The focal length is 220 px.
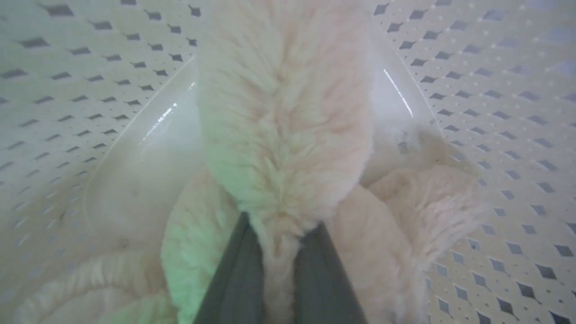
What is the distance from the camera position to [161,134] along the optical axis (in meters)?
0.160

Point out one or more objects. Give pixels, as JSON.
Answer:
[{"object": "perforated basket wall", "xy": [494, 90]}, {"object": "plush toy", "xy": [288, 112]}]

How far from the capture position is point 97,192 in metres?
0.163
